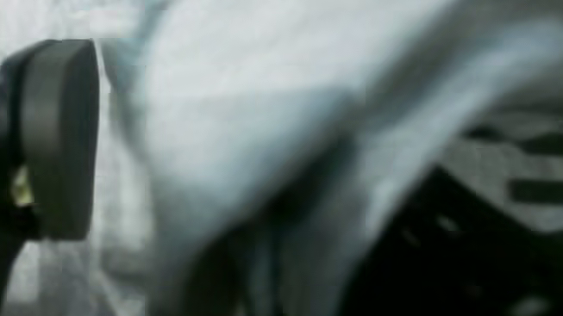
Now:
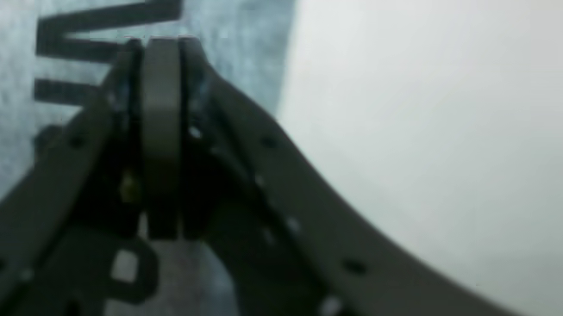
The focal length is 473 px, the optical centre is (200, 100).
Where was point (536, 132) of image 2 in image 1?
out of view
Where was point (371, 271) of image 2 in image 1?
on the gripper
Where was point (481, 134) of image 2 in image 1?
out of view
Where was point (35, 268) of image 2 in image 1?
on the gripper
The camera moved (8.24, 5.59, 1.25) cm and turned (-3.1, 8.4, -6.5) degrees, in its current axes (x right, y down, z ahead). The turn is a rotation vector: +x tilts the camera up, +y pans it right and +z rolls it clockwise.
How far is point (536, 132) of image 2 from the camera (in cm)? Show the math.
Same point in image 1: out of view, so can't triangulate
Depth by eye ≈ 13.9 cm
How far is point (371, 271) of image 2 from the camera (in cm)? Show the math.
Same point in image 1: it moves with the camera, so can't triangulate
Depth by eye ≈ 5.6 cm
